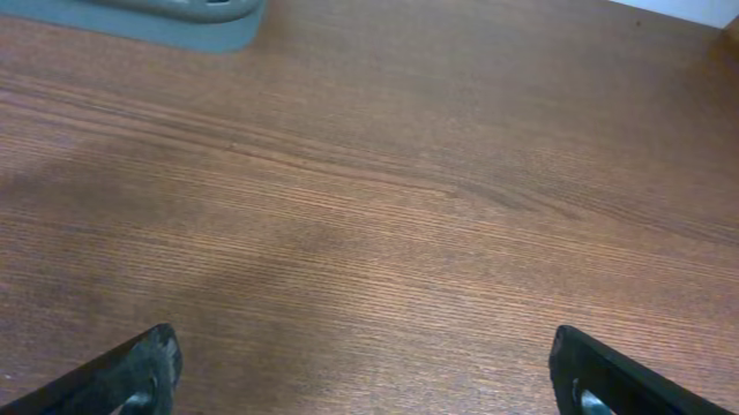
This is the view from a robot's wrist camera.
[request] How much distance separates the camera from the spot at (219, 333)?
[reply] 18.7 centimetres.
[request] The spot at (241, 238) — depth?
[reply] 21.9 centimetres.
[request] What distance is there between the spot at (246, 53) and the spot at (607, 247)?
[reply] 32.2 centimetres.
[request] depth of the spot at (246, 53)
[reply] 31.4 centimetres.
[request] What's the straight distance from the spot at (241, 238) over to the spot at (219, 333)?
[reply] 5.5 centimetres.
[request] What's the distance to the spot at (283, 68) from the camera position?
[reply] 31.2 centimetres.
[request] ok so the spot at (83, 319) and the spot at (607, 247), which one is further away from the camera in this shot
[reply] The spot at (607, 247).
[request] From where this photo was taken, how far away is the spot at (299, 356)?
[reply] 18.8 centimetres.
